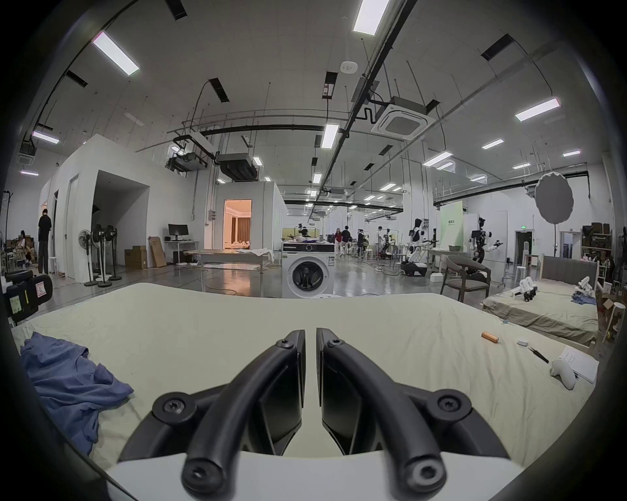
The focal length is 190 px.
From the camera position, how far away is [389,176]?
775.5cm

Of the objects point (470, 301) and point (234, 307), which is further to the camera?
point (470, 301)

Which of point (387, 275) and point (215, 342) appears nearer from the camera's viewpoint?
point (215, 342)

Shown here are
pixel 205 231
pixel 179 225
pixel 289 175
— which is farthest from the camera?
pixel 289 175

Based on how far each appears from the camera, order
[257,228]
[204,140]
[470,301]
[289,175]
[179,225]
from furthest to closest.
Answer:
1. [289,175]
2. [257,228]
3. [179,225]
4. [204,140]
5. [470,301]

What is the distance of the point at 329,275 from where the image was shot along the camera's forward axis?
82.58 inches

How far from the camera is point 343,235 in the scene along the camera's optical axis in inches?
306.22

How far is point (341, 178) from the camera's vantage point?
8.830 metres

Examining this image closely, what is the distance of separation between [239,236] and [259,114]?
4718 mm

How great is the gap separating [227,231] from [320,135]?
558.3 cm

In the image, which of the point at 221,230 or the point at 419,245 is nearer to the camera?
the point at 419,245

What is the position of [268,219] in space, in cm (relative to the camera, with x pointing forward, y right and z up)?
(688.2, -172.9, 121.9)

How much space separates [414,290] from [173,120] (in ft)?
30.233

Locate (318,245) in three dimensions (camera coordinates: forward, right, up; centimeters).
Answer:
(206.4, 5.2, 6.1)

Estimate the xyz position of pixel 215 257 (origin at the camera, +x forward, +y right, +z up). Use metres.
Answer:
(1.882, -1.093, -0.077)

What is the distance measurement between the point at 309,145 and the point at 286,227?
3.919 metres

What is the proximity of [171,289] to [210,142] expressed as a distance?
6804 mm

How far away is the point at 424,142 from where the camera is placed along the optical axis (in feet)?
20.560

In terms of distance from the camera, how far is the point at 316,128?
4.033 meters

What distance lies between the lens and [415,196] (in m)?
6.419

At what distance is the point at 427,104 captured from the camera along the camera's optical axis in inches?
150.38

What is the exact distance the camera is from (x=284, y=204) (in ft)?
26.493

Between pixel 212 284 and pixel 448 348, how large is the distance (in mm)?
3652
